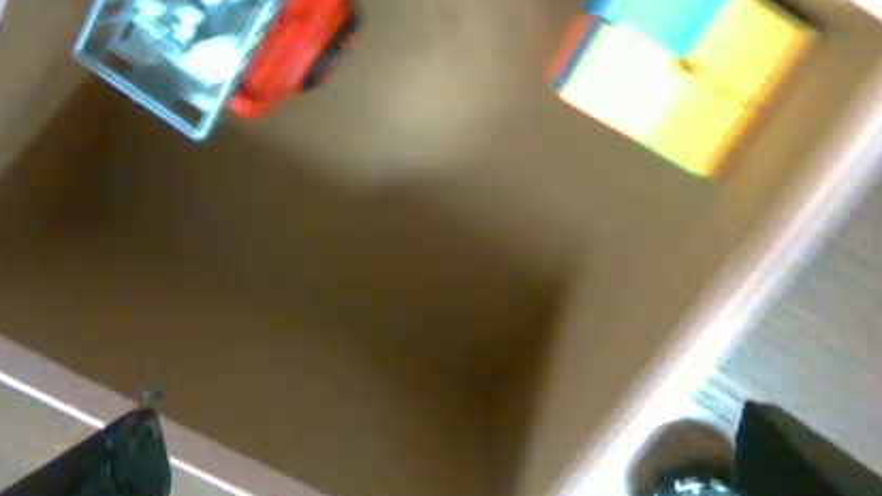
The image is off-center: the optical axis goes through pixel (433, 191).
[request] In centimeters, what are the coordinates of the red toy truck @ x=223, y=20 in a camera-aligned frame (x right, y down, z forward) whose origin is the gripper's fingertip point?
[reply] -5.2, -7.7, 7.6
